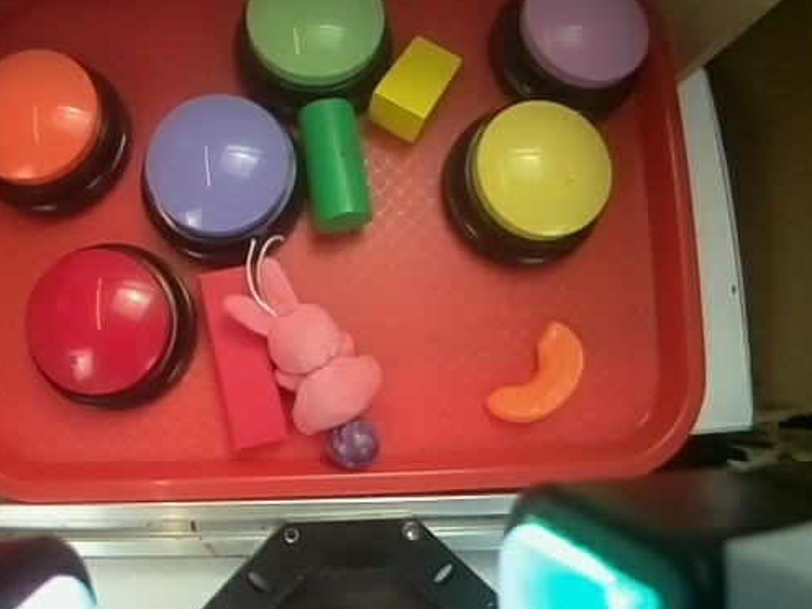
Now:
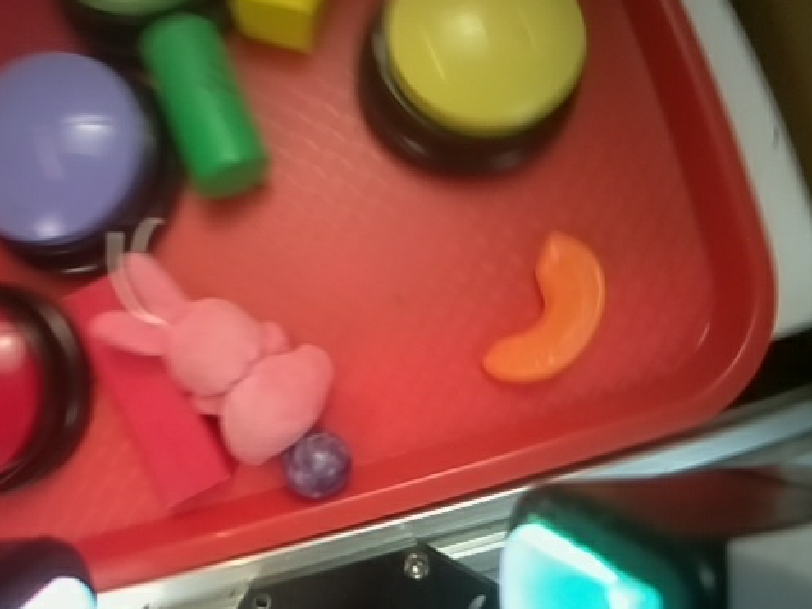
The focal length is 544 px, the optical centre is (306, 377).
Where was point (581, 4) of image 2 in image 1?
[614, 160]
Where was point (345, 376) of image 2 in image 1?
[383, 386]
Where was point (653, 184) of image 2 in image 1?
[633, 303]
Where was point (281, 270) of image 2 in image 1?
[355, 296]
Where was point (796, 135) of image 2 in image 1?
[748, 291]
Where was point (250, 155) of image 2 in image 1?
[360, 210]
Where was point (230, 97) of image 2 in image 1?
[358, 167]
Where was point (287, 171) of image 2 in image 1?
[377, 226]
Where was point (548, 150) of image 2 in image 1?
[565, 260]
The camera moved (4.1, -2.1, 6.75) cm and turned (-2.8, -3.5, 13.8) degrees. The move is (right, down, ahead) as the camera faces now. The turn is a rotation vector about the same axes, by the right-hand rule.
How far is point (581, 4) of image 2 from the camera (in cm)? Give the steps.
Same point in image 1: (614, 160)
Lens distortion: too large to triangulate
Depth by eye ≈ 21.4 cm
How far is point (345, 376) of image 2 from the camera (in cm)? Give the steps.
Same point in image 1: (383, 386)
Lens distortion: small
Without the rotation = (383, 386) rotated by (2.8, 3.5, -13.8) degrees = (414, 337)
Parallax in x = 414 - 345 = 69 px
Pixels from centre = 414 - 306 = 108 px
Depth = (focal length · move right - pixels from centre · move ahead) / parallax = (544 · 4.1 - 108 · 6.75) / 69 = (2230.4 - 729) / 69 = 1501.4 / 69 = 21.8 cm
